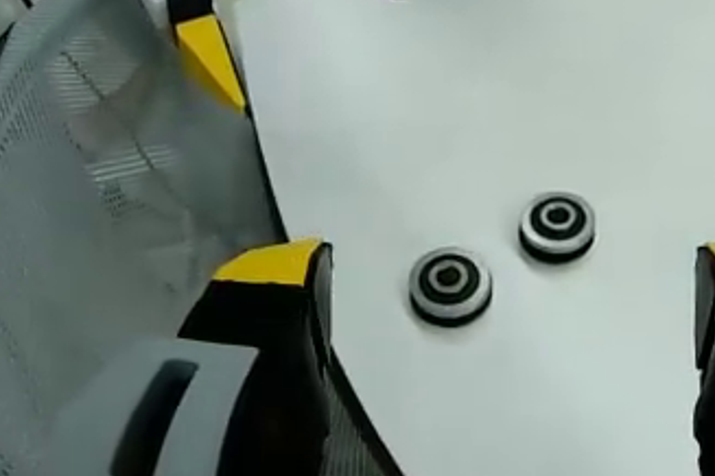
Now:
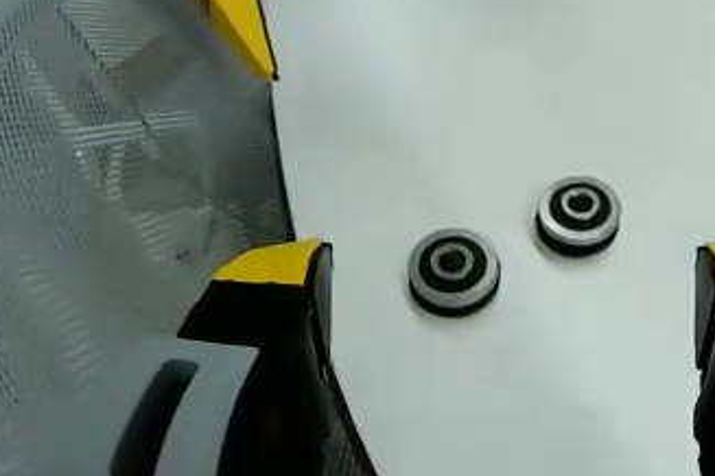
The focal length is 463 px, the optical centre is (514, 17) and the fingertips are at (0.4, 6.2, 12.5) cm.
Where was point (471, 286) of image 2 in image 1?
[466, 298]
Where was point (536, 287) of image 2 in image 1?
[523, 294]
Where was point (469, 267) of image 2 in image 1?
[463, 281]
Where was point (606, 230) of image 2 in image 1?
[583, 238]
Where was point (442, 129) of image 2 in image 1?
[421, 153]
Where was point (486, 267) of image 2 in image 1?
[479, 280]
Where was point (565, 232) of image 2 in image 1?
[546, 242]
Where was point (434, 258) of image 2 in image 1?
[432, 274]
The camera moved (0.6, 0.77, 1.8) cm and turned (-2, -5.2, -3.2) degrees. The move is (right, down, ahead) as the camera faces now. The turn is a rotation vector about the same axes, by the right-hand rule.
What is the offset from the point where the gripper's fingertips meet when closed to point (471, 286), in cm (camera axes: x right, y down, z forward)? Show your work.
In image 1: (466, 298)
Lens distortion: too large to triangulate
Depth ~ 17.7 cm
Right of the camera ~ -1.9 cm
Down from the camera ~ 11.7 cm
From the fingertips = (right, down, depth) - fingertips = (-1.9, 11.7, 17.7) - (0.4, 6.2, 12.5) = (-2.3, 5.5, 5.2) cm
Between the fingers? no
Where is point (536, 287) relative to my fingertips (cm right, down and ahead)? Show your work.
In image 1: (523, 294)
Lens distortion: too large to triangulate
Depth ~ 19.3 cm
Right of the camera ~ 1.1 cm
Down from the camera ~ 12.8 cm
From the fingertips = (right, down, depth) - fingertips = (1.1, 12.8, 19.3) - (0.4, 6.2, 12.5) = (0.7, 6.6, 6.8) cm
Between the fingers? no
